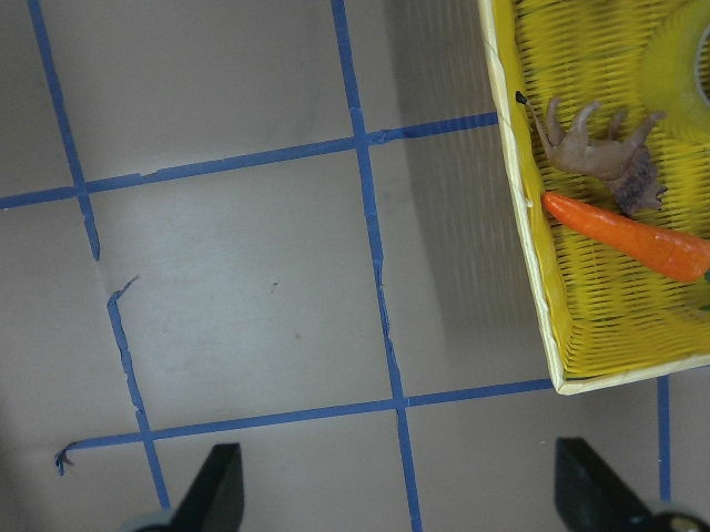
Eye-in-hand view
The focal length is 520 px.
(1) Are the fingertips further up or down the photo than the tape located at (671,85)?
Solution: Down.
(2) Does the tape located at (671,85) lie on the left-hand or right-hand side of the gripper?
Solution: Right.
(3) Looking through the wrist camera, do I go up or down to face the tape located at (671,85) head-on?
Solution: Up.
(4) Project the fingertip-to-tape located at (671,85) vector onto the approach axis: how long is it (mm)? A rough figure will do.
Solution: Approx. 220 millimetres.
